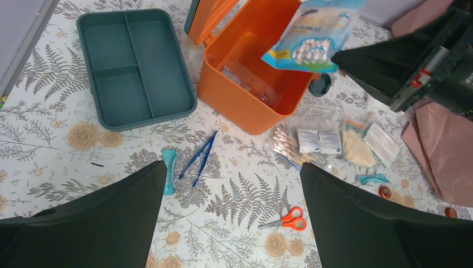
Q1. The floral cloth seen at (54, 139) closer than 0.5 meters to the fingertips?
(A) Yes
(B) No
A1. (A) Yes

Q2. does the tool need to go right to center on the tray seen at (143, 93)
(A) Yes
(B) No
A2. (B) No

Q3. Please report the distance between the fingertips and the orange rectangular plastic medicine kit seen at (253, 30).
(A) 0.631 meters
(B) 0.441 meters
A3. (B) 0.441 meters

Q4. Would the hand remain short of the tray seen at (143, 93) following a 0.4 meters forward move along its axis?
(A) No
(B) Yes
A4. (A) No

